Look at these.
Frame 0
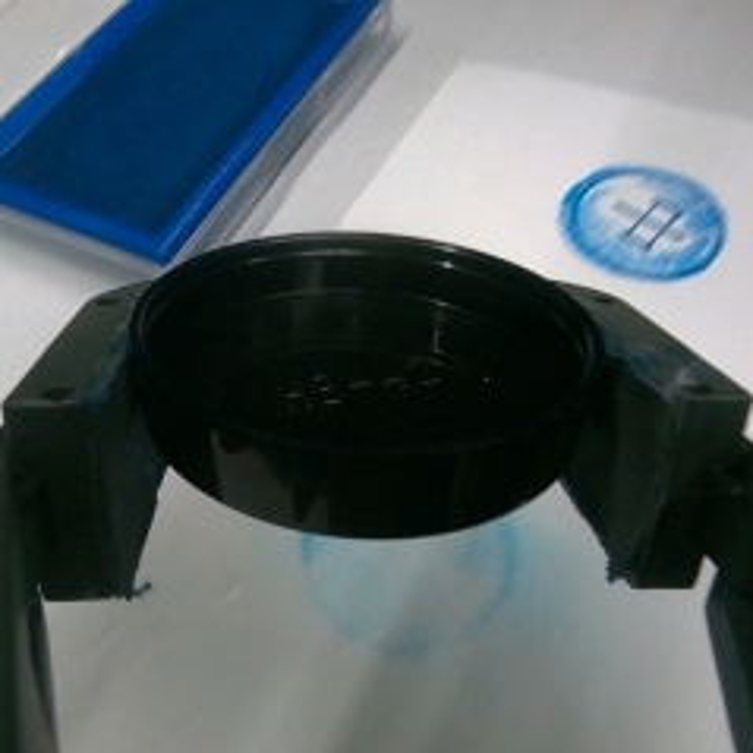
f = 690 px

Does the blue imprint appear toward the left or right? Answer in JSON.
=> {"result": "right"}
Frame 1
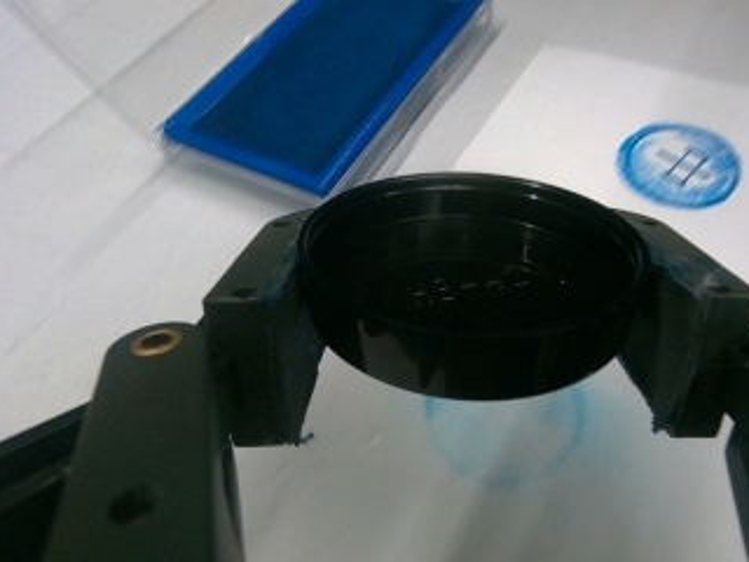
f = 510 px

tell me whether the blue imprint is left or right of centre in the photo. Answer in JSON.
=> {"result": "right"}
